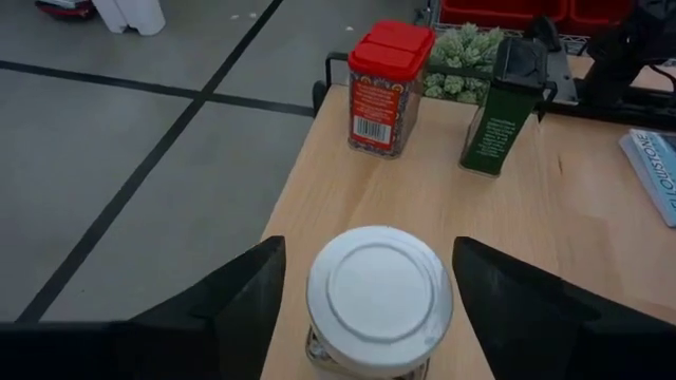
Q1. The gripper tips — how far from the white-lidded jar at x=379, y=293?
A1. 0.6 inches

